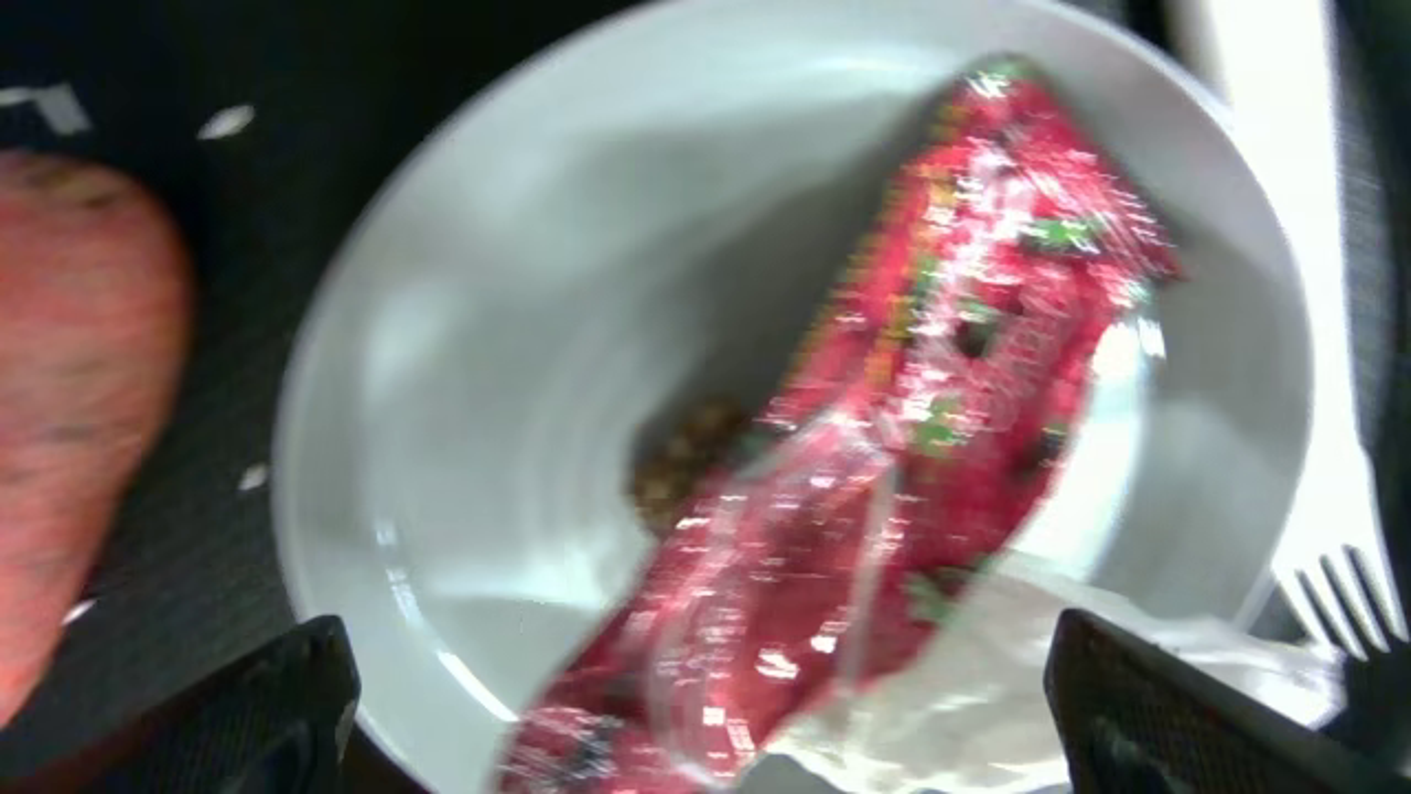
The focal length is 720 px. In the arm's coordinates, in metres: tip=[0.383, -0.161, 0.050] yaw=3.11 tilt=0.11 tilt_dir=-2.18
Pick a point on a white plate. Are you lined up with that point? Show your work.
White plate: pixel (585, 265)
Spot straight below the gripper: (698, 621)
Offset right in the image ≈ -0.017 m
Offset up in the image ≈ 0.042 m
Image right, in the arm's axes = (cos(yaw), sin(yaw)) = (cos(3.11), sin(3.11)) = (-1.000, 0.032)
Image up, in the arm's axes = (-sin(yaw), cos(yaw)) = (-0.032, -1.000)
Move = offset right × image right + offset up × image up = -0.017 × (-1.000, 0.032) + 0.042 × (-0.032, -1.000) = (0.016, -0.043) m
Goal = tip + move = (0.383, -0.161) + (0.016, -0.043) = (0.399, -0.204) m
Distance to move = √(0.016² + (-0.043)²) = 0.046 m
Lined up (within 0.02 m)? 0.046 ≥ 0.02, so no
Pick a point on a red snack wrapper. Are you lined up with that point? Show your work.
Red snack wrapper: pixel (885, 484)
Spot straight below the gripper: (698, 621)
Offset right in the image ≈ 0.033 m
Offset up in the image ≈ 0.010 m
Image right, in the arm's axes = (cos(yaw), sin(yaw)) = (cos(3.11), sin(3.11)) = (-1.000, 0.032)
Image up, in the arm's axes = (-sin(yaw), cos(yaw)) = (-0.032, -1.000)
Move = offset right × image right + offset up × image up = 0.033 × (-1.000, 0.032) + 0.010 × (-0.032, -1.000) = (-0.033, -0.009) m
Goal = tip + move = (0.383, -0.161) + (-0.033, -0.009) = (0.350, -0.170) m
Distance to move = √((-0.033)² + (-0.009)²) = 0.034 m
Lined up (within 0.02 m)? 0.034 ≥ 0.02, so no
